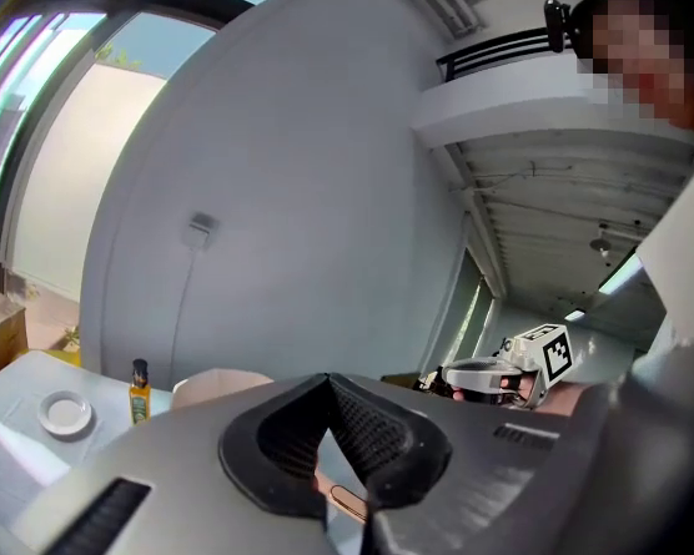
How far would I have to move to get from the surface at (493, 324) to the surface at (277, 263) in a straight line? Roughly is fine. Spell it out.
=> One hundred sixty-eight inches
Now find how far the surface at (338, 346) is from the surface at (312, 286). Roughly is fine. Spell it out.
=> Fifteen inches
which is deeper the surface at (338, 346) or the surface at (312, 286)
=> The surface at (338, 346)
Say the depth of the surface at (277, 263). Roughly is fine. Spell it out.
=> Twenty-eight inches
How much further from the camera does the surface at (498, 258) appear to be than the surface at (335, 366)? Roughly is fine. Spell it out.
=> Fifty-seven inches
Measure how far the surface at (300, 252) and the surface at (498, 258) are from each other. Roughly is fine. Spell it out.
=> One hundred seventeen inches
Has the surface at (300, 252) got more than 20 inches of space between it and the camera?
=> Yes
